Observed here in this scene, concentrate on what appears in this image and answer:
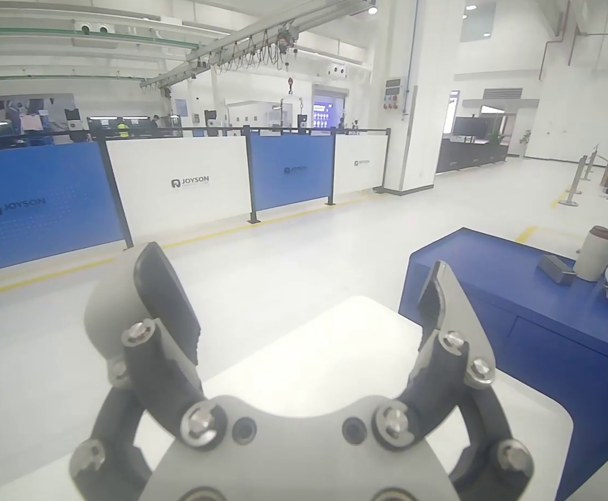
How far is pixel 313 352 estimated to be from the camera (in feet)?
2.185

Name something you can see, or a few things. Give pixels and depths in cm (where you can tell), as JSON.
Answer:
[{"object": "cup", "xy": [591, 252]}, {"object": "small grey box", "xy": [557, 269], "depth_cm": 71.5}]

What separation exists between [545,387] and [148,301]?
87.3 cm

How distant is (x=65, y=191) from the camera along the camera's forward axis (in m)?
2.197

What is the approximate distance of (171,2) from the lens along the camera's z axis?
13.668 feet

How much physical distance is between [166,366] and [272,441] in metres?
0.036

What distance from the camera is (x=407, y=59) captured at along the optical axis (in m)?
3.678

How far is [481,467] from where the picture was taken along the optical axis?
62mm

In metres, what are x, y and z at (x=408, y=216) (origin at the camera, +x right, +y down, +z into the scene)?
(1.445, -0.476, 3.568)

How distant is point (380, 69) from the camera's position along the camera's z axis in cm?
401.8

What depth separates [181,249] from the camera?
110.38 inches

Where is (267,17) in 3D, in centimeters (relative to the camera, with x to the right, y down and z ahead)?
(-62.8, -404.0, 430.6)

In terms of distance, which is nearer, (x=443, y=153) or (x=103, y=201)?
(x=103, y=201)

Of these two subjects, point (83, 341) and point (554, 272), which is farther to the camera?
point (83, 341)

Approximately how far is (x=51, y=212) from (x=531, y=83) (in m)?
8.703

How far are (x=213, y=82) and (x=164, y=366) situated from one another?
6355 millimetres

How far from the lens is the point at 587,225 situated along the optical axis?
118.49 inches

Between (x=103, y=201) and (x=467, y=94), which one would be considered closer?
(x=103, y=201)
